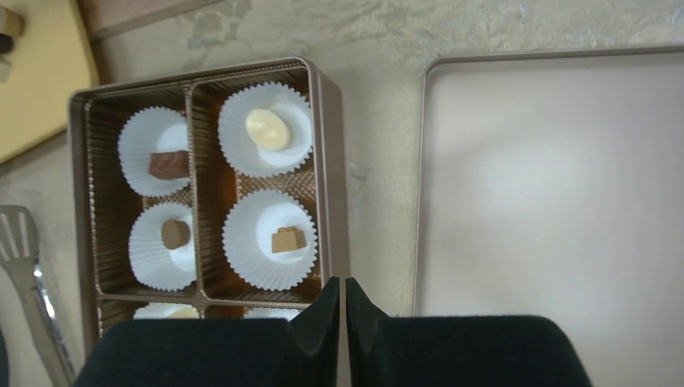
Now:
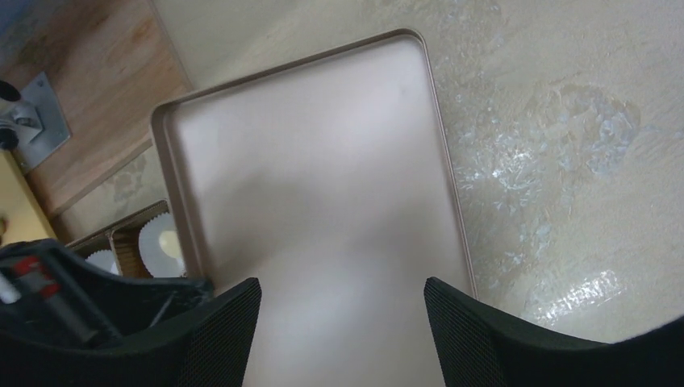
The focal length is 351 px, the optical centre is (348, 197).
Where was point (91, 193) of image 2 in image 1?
[157, 24]
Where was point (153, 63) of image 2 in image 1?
out of view
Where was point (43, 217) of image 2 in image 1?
[85, 36]
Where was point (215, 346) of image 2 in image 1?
on the gripper
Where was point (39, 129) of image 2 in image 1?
out of view
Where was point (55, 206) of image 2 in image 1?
[101, 25]
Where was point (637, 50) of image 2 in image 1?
out of view
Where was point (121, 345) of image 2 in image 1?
on the gripper
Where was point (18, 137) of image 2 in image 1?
out of view
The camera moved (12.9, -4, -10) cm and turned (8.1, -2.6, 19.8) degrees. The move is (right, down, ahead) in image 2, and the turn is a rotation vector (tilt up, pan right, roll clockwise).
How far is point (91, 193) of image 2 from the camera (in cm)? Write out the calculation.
Same point in image 1: (157, 24)
Lens distortion: small
Corrected for the turn = (157, 24) rotated by (-8.1, 2.6, -19.8) degrees = (149, 150)
Parallax in x = 149 - 91 = 58 px
Pixels from centre = 149 - 348 = -199 px
Depth = (focal length * move right - pixels from centre * move ahead) / parallax = (351 * 12.9 - (-199) * (-10)) / 58 = (4527.9 - 1990) / 58 = 2537.9 / 58 = 43.8 cm
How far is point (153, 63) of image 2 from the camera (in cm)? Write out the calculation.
Same point in image 1: out of view, so can't triangulate
Depth by eye ~ 38.7 cm
